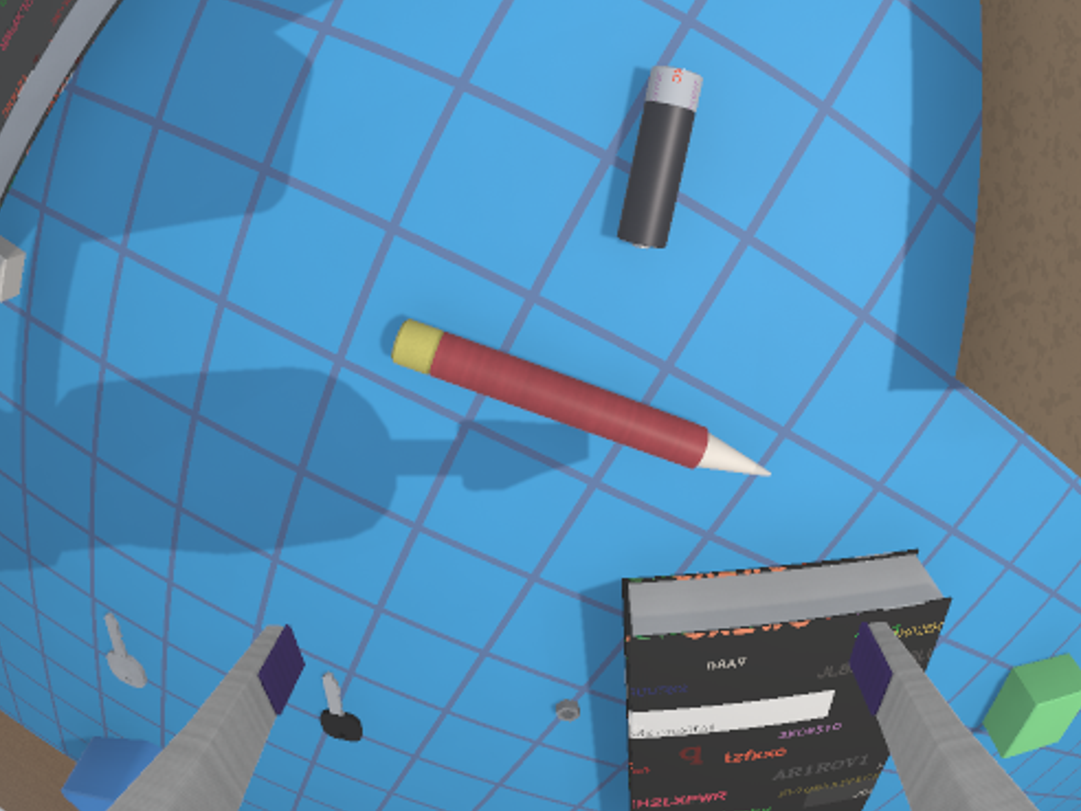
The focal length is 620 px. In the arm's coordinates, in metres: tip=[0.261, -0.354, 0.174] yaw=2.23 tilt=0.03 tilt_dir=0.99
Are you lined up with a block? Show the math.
Block: pixel (1, 269)
Where the gripper would land: (576, 428)
Offset right in the image ≈ -0.220 m
Offset up in the image ≈ 0.074 m
Image right, in the arm's axes = (cos(yaw), sin(yaw)) = (cos(2.23), sin(2.23)) = (-0.612, 0.790)
Image up, in the arm's axes = (-sin(yaw), cos(yaw)) = (-0.790, -0.612)
Move = offset right × image right + offset up × image up = -0.220 × (-0.612, 0.790) + 0.074 × (-0.790, -0.612) = (0.076, -0.219) m
Target = tip + move = (0.261, -0.354) + (0.076, -0.219) = (0.337, -0.573) m
Distance to move = √(0.076² + (-0.219)²) = 0.232 m
Lined up (within 0.02 m)? 0.232 ≥ 0.02, so no
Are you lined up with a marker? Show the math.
Marker: pixel (563, 398)
Where the gripper would land: (576, 428)
Offset right in the image ≈ -0.004 m
Offset up in the image ≈ 0.012 m
Image right, in the arm's axes = (cos(yaw), sin(yaw)) = (cos(2.23), sin(2.23)) = (-0.612, 0.790)
Image up, in the arm's axes = (-sin(yaw), cos(yaw)) = (-0.790, -0.612)
Move = offset right × image right + offset up × image up = -0.004 × (-0.612, 0.790) + 0.012 × (-0.790, -0.612) = (-0.007, -0.011) m
Target = tip + move = (0.261, -0.354) + (-0.007, -0.011) = (0.254, -0.365) m
Distance to move = √((-0.007)² + (-0.011)²) = 0.013 m
Lined up (within 0.02 m)? 0.013 < 0.02, so yes
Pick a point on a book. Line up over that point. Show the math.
Book: pixel (761, 700)
Where the gripper would land: (576, 428)
Offset right in the image ≈ 0.067 m
Offset up in the image ≈ -0.106 m
Image right, in the arm's axes = (cos(yaw), sin(yaw)) = (cos(2.23), sin(2.23)) = (-0.612, 0.790)
Image up, in the arm's axes = (-sin(yaw), cos(yaw)) = (-0.790, -0.612)
Move = offset right × image right + offset up × image up = 0.067 × (-0.612, 0.790) + (-0.106) × (-0.790, -0.612) = (0.043, 0.118) m
Target = tip + move = (0.261, -0.354) + (0.043, 0.118) = (0.304, -0.236) m
Distance to move = √(0.043² + 0.118²) = 0.126 m
Lined up already (within 0.02 m)? 0.126 ≥ 0.02, so no
